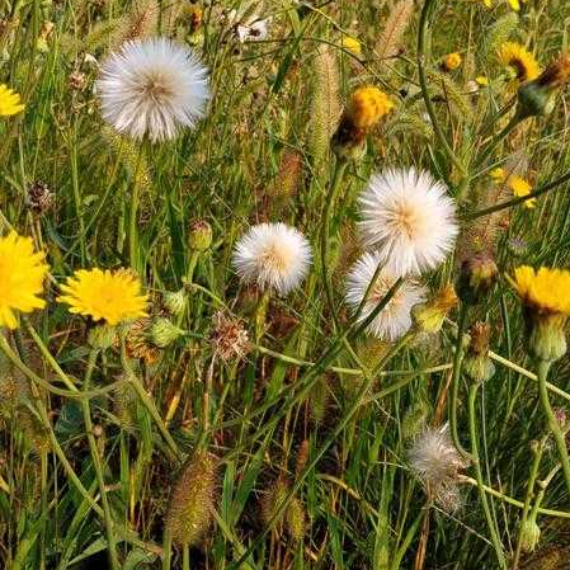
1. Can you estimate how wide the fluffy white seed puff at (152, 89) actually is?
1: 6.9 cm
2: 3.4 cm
2: 3.4 cm
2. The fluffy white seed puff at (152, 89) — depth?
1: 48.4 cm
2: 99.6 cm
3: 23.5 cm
1: 48.4 cm
